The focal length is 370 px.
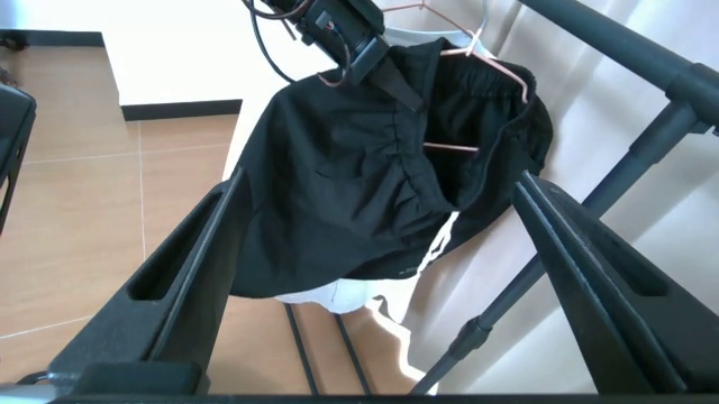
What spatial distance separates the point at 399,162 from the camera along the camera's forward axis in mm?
467

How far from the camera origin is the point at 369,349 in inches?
50.14

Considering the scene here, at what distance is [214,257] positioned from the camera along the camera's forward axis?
0.378ft

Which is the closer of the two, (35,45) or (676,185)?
(676,185)

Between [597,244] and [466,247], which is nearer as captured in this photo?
[597,244]

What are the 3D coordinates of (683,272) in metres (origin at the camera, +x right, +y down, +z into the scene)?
(0.451, 0.103, 0.495)

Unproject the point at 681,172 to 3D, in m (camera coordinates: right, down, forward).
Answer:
(0.419, -0.032, 0.465)

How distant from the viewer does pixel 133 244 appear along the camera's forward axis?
54.13 inches

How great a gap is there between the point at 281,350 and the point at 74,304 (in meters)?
0.674

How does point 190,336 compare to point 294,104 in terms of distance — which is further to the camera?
point 294,104

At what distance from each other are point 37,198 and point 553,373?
177.7 centimetres

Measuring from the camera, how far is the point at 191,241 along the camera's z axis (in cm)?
11.5

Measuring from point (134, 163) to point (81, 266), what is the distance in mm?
580

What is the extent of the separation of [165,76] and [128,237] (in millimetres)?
936

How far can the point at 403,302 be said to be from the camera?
939 millimetres

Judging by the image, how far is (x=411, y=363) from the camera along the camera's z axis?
1.224 metres

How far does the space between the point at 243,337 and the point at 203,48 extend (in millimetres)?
1408

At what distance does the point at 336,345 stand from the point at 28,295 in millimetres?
985

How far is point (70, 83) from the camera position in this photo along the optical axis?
6.348ft

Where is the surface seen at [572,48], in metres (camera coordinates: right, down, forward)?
(0.334, -0.229, 0.559)

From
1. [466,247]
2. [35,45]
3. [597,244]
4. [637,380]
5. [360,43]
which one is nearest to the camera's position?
[637,380]

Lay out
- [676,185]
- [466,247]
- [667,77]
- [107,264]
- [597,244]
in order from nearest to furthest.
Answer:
[597,244]
[667,77]
[676,185]
[466,247]
[107,264]

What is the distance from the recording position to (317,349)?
4.078 ft
